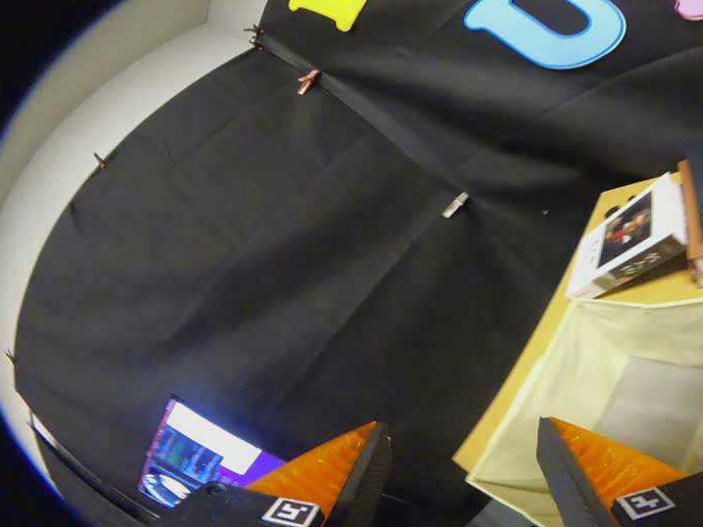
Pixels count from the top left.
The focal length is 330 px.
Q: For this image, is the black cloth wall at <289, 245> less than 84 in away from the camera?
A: yep
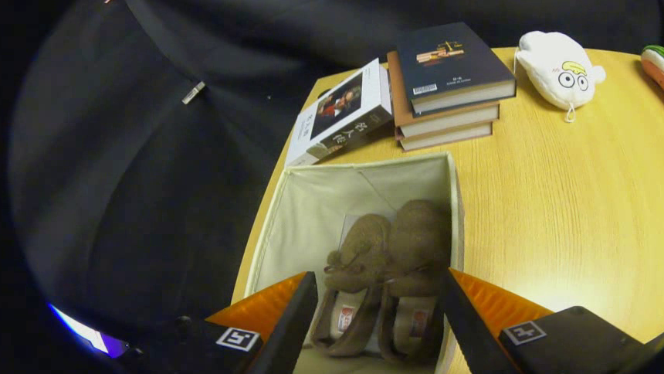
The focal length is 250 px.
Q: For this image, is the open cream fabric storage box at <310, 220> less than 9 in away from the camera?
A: nope
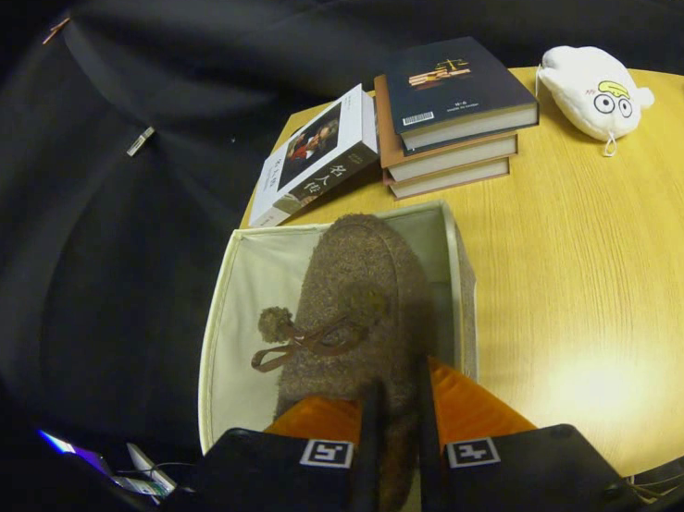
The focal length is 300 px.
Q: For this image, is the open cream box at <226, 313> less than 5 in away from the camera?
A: nope
